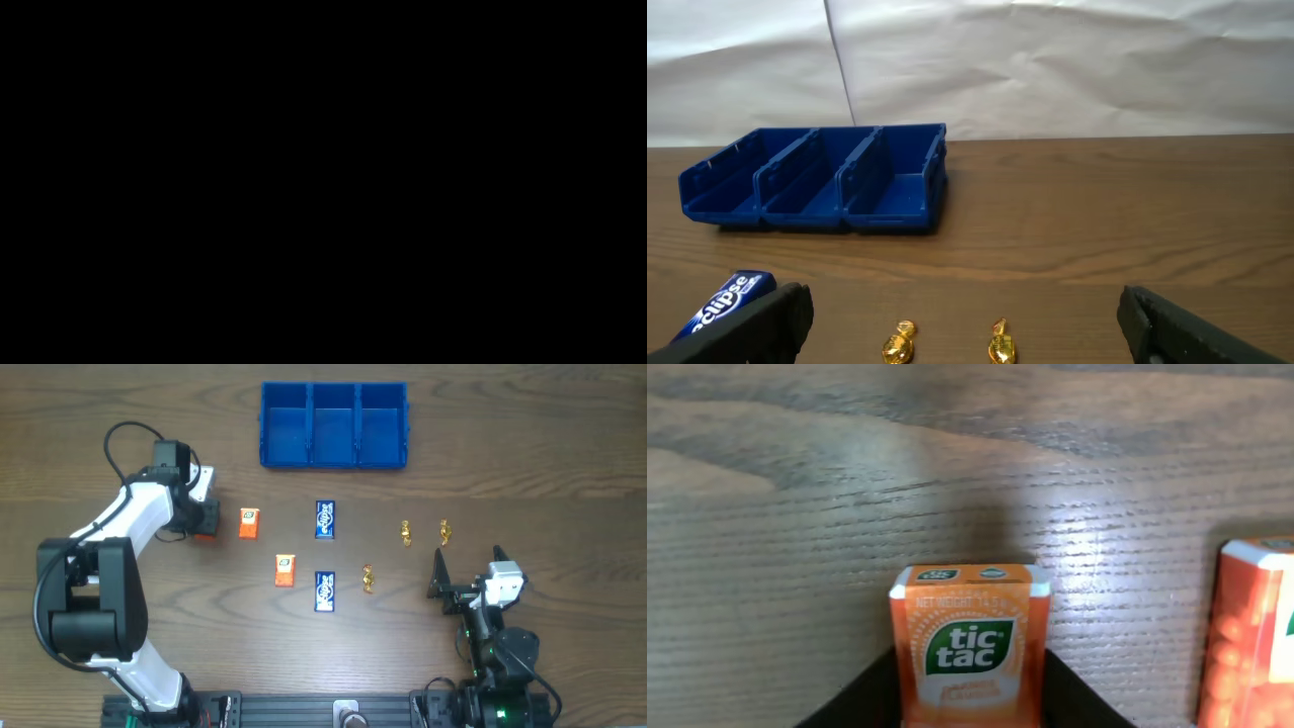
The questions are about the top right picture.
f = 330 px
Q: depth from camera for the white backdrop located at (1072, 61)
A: around 52 centimeters
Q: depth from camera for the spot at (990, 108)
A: around 57 centimeters
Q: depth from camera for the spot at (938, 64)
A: around 54 centimeters
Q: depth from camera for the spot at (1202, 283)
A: around 30 centimeters
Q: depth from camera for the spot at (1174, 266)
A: around 32 centimeters
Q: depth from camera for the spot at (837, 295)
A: around 31 centimeters
